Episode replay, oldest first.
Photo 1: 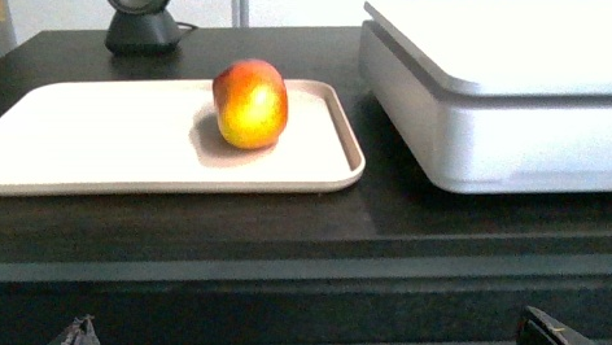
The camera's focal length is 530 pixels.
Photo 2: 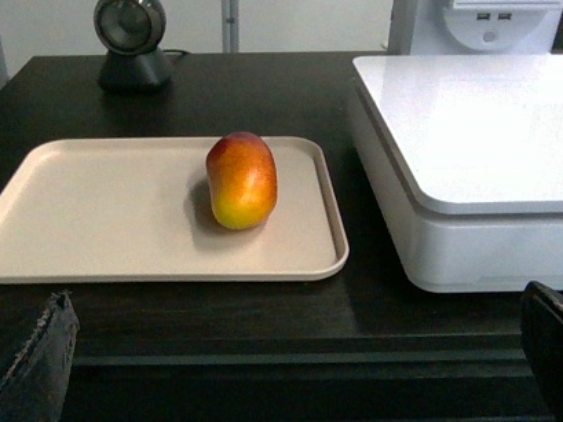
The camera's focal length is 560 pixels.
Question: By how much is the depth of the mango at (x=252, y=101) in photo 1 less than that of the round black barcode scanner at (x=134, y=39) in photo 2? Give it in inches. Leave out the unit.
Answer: 12.6

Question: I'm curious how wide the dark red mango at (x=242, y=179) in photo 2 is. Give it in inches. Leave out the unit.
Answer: 2.3

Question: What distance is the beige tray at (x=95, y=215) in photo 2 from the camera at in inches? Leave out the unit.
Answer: 19.3

